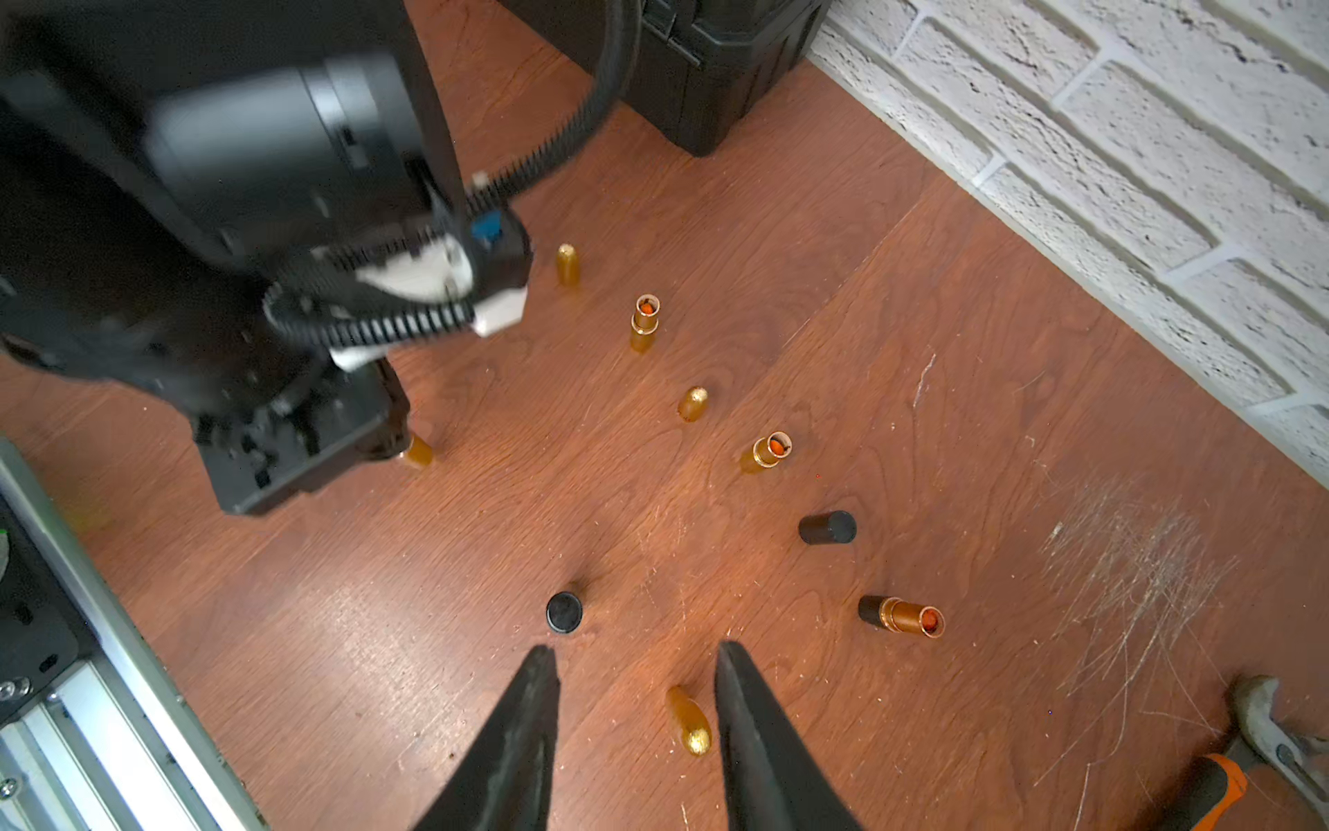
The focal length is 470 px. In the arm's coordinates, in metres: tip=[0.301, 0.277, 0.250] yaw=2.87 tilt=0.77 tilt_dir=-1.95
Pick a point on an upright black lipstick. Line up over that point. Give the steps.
Upright black lipstick: pixel (565, 611)
Going straight down, the gripper lands at: (608, 597)
Error right in the picture ≈ -0.024 m
Error up in the picture ≈ -0.002 m
Picture right, in the arm's axes = (cos(yaw), sin(yaw)) = (cos(2.87), sin(2.87)) = (-0.963, 0.268)
Picture up, in the arm's axes = (-sin(yaw), cos(yaw)) = (-0.268, -0.963)
Move = error right * picture right + error up * picture up = -0.024 * (-0.963, 0.268) + (-0.002) * (-0.268, -0.963) = (0.024, -0.005) m
Target = tip + move = (0.301, 0.277) + (0.024, -0.005) = (0.325, 0.272) m
Length of the move = sqrt(0.024^2 + (-0.005)^2) = 0.025 m
Lined up before the move (within 0.02 m)? 0.025 >= 0.02, so no
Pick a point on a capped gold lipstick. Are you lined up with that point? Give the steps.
Capped gold lipstick: pixel (690, 718)
Going straight down, the gripper lands at: (608, 597)
Error right in the picture ≈ 0.046 m
Error up in the picture ≈ -0.056 m
Picture right, in the arm's axes = (cos(yaw), sin(yaw)) = (cos(2.87), sin(2.87)) = (-0.963, 0.268)
Picture up, in the arm's axes = (-sin(yaw), cos(yaw)) = (-0.268, -0.963)
Move = error right * picture right + error up * picture up = 0.046 * (-0.963, 0.268) + (-0.056) * (-0.268, -0.963) = (-0.029, 0.066) m
Target = tip + move = (0.301, 0.277) + (-0.029, 0.066) = (0.272, 0.343) m
Length of the move = sqrt((-0.029)^2 + 0.066^2) = 0.072 m
Lined up (within 0.02 m)? 0.072 >= 0.02, so no
